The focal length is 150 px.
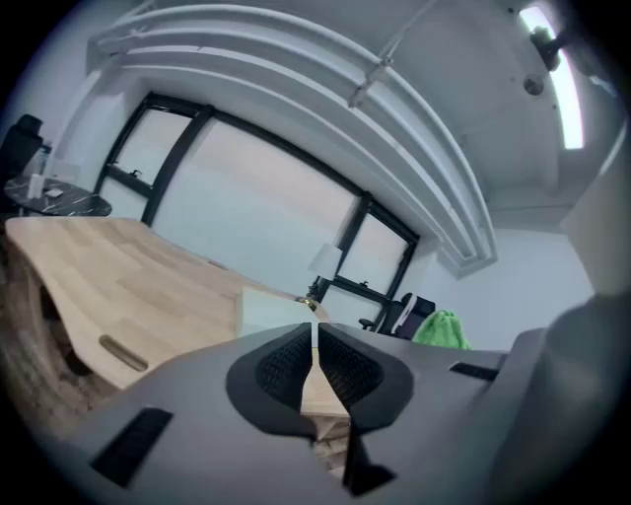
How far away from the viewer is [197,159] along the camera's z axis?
904mm

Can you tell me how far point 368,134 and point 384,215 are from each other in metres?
0.750

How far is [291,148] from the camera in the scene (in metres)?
1.055

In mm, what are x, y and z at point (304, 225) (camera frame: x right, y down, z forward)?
(-92, -221, 1238)

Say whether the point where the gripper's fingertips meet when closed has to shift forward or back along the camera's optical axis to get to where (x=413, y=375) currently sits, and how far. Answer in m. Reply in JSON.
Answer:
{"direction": "back", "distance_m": 0.070}

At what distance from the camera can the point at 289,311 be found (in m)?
0.546

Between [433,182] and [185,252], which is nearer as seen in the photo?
[185,252]

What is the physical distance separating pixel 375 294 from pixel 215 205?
1.703 m

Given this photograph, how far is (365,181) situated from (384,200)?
0.276 metres

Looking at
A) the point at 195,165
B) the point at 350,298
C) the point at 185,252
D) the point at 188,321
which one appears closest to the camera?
the point at 188,321

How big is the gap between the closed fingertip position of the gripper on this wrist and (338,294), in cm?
132.1

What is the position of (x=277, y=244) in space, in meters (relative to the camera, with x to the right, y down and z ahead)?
(-0.308, -0.061, 1.197)

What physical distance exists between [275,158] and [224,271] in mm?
964

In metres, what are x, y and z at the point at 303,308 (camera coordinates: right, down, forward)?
(-0.053, 0.253, 0.636)

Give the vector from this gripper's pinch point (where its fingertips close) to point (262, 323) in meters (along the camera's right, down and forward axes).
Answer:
(-0.156, 0.149, 0.274)

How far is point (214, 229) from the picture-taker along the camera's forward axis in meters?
1.038

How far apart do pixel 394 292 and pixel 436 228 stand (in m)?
0.827

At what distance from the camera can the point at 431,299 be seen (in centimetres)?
147.2

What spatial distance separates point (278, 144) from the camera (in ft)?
3.397

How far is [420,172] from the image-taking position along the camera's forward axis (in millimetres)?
965

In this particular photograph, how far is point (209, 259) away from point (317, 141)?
1.046 m

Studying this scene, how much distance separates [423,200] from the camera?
3.960ft

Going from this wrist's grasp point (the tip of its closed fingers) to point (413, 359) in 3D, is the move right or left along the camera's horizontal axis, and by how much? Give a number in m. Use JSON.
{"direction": "right", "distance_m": 0.035}

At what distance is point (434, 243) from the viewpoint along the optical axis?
1.350 meters

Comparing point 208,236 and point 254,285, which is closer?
point 254,285

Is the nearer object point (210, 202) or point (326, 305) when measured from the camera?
point (210, 202)

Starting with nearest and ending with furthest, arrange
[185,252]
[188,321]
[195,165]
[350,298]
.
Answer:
[188,321] → [185,252] → [195,165] → [350,298]
